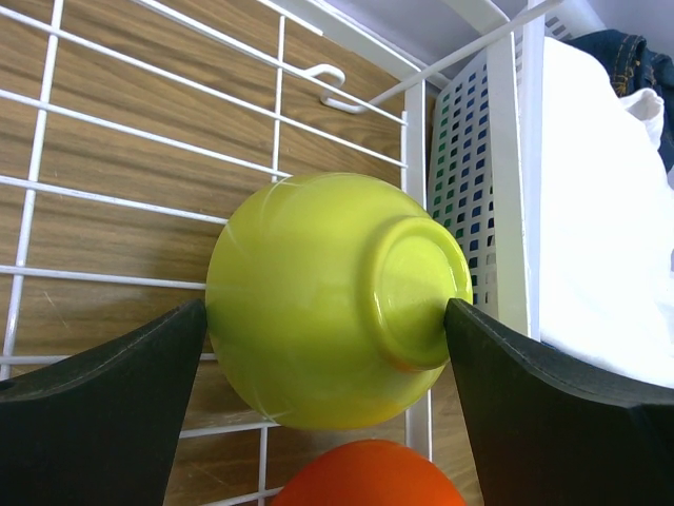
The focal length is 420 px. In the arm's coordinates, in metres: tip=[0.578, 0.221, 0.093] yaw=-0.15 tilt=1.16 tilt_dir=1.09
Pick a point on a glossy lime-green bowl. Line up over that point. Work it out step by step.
Glossy lime-green bowl: pixel (333, 279)
Where the gripper would land: (323, 309)
Offset right in the image ≈ -0.014 m, ignoring height (the point only appears right of the landing spot because of the viewpoint)
Offset up in the image ≈ 0.007 m
Image right, in the arm's axes = (cos(yaw), sin(yaw)) = (cos(-0.15), sin(-0.15)) = (0.989, -0.149)
Image up, in the arm's axes = (-sin(yaw), cos(yaw)) = (0.149, 0.989)
Move = offset right · image right + offset up · image up = -0.014 · (0.989, -0.149) + 0.007 · (0.149, 0.989) = (-0.013, 0.009) m
Target = tip + move = (0.578, 0.221) + (-0.013, 0.009) = (0.565, 0.230) m
Distance to move = √((-0.013)² + 0.009²) = 0.016 m
Already lined up (within 0.02 m)? 0.016 < 0.02, so yes
